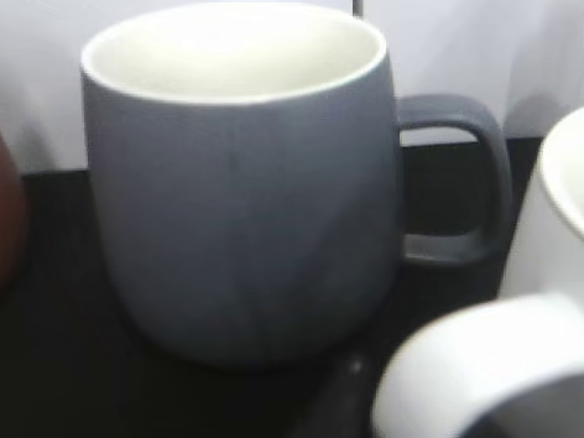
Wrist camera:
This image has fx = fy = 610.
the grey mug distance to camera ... 14.3 cm.
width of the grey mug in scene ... 11.3 cm.
